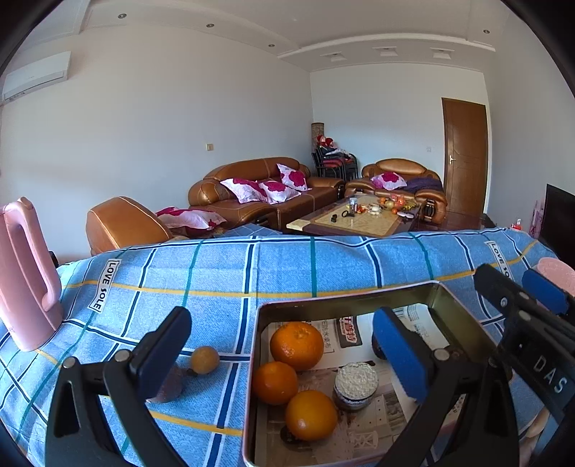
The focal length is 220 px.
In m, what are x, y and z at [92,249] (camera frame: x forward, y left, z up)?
(1.288, 1.516, -0.033)

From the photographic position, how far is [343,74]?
3.241 metres

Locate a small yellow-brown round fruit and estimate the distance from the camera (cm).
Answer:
[205, 360], 17.0 cm

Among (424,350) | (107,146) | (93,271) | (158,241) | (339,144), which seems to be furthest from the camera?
(339,144)

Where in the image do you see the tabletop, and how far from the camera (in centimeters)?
(223,273), 26.4 centimeters

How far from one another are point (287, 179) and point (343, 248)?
270.8 cm

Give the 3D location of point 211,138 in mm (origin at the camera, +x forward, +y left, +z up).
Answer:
(2377, 851, 1321)

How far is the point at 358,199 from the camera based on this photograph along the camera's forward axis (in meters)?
2.017

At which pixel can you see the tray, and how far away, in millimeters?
[345,298], 201 millimeters

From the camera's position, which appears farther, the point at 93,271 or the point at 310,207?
the point at 310,207

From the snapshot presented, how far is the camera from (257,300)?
0.801 ft

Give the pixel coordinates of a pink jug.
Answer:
(25, 273)

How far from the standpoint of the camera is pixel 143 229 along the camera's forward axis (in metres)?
0.879

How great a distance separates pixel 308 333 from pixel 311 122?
4.583 metres

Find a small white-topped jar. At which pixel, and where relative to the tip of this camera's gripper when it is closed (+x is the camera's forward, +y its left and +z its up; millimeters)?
(356, 384), offset (-4, -53, -64)

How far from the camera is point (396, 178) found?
2852 mm

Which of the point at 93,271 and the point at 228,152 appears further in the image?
the point at 228,152

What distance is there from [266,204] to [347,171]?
218.7 centimetres

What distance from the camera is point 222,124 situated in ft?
8.007

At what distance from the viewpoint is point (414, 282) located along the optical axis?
235mm

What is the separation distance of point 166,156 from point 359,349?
2465mm

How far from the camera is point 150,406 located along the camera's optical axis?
0.128 meters
